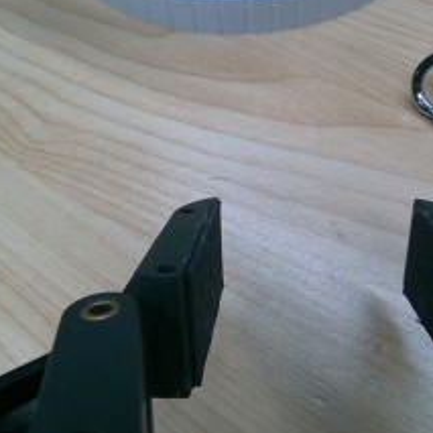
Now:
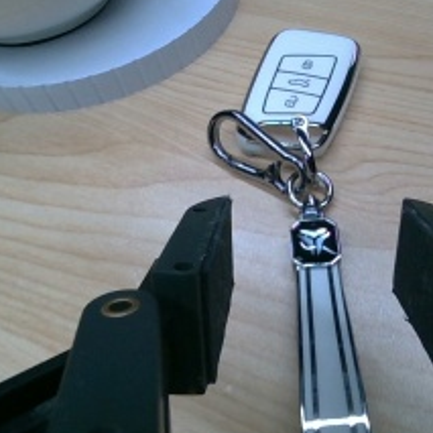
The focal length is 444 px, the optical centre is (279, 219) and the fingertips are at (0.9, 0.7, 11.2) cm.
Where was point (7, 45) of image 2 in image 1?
out of view
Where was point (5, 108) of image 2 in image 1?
[160, 23]
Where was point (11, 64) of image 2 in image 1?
out of view
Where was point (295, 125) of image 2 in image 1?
out of view
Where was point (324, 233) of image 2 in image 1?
out of view
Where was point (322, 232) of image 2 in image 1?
out of view
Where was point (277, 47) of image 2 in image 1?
out of view
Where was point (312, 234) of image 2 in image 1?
out of view
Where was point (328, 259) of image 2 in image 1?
out of view
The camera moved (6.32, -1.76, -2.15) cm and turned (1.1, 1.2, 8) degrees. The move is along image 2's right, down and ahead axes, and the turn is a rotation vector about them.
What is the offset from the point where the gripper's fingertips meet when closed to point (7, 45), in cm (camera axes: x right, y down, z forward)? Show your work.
Same point in image 1: out of view, so can't triangulate
Depth by eye ≈ 20.3 cm
Right of the camera ≈ -12.6 cm
Down from the camera ≈ -8.0 cm
From the fingertips = (right, down, depth) - fingertips = (-12.6, -8.0, 20.3) - (0.9, 0.7, 11.2) = (-13.5, -8.7, 9.1) cm
Between the fingers? no
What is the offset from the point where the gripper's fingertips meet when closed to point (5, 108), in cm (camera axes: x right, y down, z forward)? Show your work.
Same point in image 1: (160, 23)
Lens distortion: small
Corrected for the turn = (160, 23) rotated by (-1.1, -1.2, -8) degrees = (125, 51)
Parallax in x = 125 - 5 = 120 px
Pixels from centre = 125 - 279 = -154 px
Depth = (focal length × move right - pixels from centre × move ahead) / parallax = (444 × 6.32 - (-154) × (-2.15)) / 120 = (2806.08 - 331.1) / 120 = 2474.98 / 120 = 20.6 cm
Right of the camera ≈ -12.9 cm
Down from the camera ≈ -5.2 cm
From the fingertips = (right, down, depth) - fingertips = (-12.9, -5.2, 20.6) - (0.9, 0.7, 11.2) = (-13.8, -5.9, 9.4) cm
Between the fingers? no
